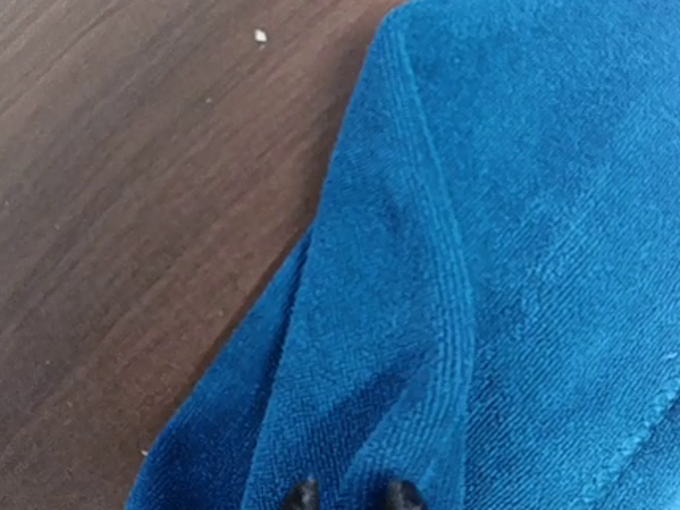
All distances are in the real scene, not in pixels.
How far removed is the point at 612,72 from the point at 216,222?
0.390 ft

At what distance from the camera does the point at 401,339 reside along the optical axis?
0.116 m

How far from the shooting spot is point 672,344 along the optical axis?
107 mm

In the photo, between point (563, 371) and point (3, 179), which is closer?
point (563, 371)

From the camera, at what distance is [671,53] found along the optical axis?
0.125 metres

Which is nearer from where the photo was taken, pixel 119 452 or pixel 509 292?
pixel 509 292

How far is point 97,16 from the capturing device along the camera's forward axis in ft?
0.582

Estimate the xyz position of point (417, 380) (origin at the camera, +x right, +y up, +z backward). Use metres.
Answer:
(0.016, -0.027, -0.110)

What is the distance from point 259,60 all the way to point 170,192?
4.9cm

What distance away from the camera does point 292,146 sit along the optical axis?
14.9 centimetres

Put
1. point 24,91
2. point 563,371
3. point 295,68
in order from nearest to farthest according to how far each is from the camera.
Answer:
1. point 563,371
2. point 295,68
3. point 24,91

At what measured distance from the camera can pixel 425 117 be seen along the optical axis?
0.132m

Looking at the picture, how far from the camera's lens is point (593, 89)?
0.415 ft

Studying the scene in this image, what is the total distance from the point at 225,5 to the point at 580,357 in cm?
15.3

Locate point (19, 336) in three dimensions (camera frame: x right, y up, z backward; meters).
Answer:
(-0.105, -0.028, -0.153)

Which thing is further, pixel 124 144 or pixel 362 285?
pixel 124 144

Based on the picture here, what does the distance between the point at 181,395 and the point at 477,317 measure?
8.2cm

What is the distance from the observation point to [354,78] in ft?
0.494

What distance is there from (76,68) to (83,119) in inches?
0.95

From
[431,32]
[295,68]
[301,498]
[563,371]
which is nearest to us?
[301,498]

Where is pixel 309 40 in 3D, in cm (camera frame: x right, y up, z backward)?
(-0.9, 6.6, -15.6)

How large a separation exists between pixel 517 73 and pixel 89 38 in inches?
6.01

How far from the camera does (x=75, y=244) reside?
0.156 m
